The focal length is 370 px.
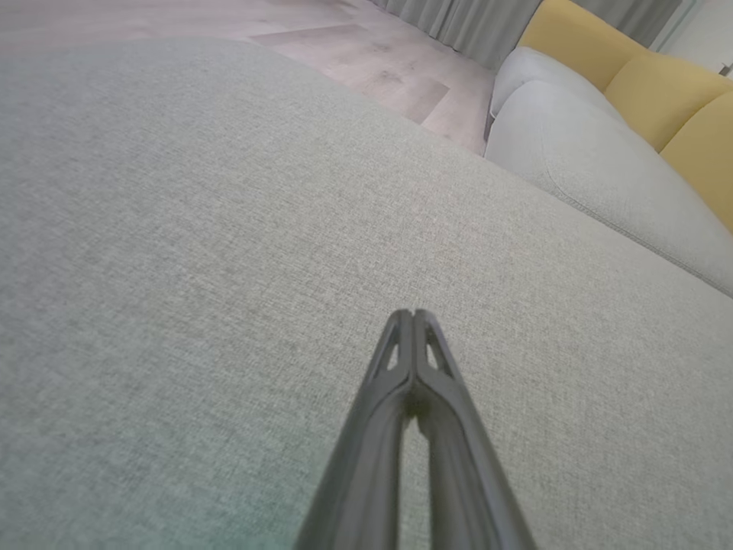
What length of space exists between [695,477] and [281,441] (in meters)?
0.199

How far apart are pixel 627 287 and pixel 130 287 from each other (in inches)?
12.18

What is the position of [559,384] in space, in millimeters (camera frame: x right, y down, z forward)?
(95, 54, 173)

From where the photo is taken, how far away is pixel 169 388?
0.126 meters

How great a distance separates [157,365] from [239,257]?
0.056m

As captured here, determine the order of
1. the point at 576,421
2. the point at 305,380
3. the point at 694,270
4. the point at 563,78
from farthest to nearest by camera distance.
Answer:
the point at 563,78 → the point at 694,270 → the point at 576,421 → the point at 305,380

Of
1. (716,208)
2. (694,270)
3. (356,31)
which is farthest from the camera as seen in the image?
(356,31)

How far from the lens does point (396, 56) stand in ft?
7.148

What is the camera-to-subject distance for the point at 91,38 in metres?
1.042

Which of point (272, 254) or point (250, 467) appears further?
point (272, 254)

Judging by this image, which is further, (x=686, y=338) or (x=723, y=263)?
(x=723, y=263)

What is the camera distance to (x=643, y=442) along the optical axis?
0.164 m

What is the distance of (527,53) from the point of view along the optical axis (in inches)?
79.73

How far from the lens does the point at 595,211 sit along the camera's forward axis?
0.540 m

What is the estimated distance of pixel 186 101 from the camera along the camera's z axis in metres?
0.250

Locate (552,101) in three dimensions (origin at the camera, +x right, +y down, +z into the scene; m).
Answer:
(0.518, -0.485, 1.006)

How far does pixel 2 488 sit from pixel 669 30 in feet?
12.427

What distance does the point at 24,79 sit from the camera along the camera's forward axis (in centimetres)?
22.1

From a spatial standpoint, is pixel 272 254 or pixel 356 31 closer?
pixel 272 254

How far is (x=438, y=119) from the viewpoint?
1.642 m

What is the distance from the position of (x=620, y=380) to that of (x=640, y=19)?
3.742 meters

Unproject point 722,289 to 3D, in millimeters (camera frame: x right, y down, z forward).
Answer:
(583, 23, 537)

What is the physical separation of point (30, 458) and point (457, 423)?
0.116 meters
